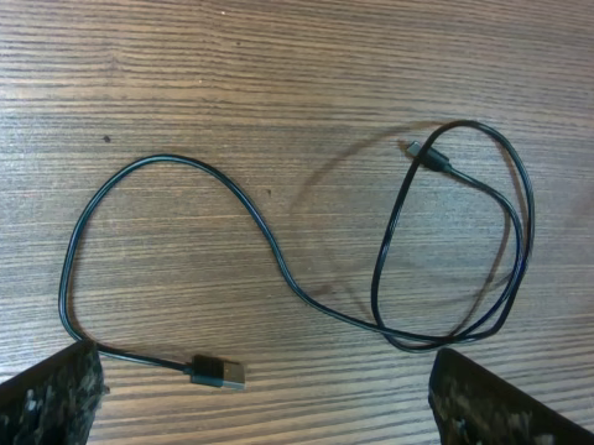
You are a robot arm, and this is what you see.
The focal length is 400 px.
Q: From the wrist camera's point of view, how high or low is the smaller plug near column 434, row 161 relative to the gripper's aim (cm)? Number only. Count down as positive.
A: -0.5
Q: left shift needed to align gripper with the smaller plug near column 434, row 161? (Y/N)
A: N
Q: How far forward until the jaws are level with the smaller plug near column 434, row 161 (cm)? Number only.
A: 14.6
